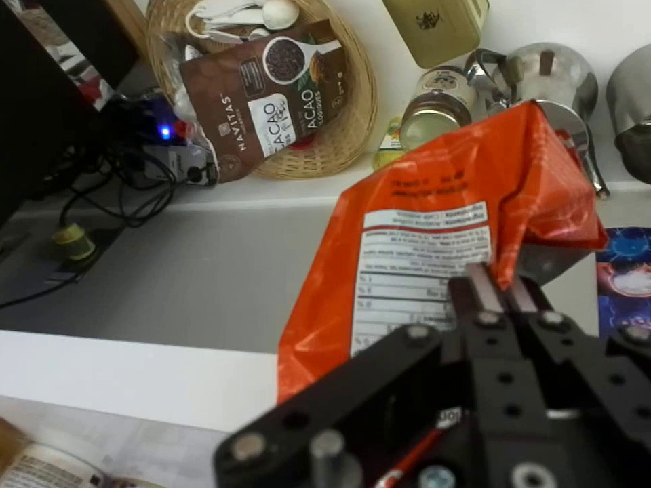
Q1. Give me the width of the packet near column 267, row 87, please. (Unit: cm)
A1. ~12.3 cm

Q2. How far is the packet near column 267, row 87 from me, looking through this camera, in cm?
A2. ~55.0 cm

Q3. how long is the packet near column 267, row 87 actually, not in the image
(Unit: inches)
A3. ~6.9 in

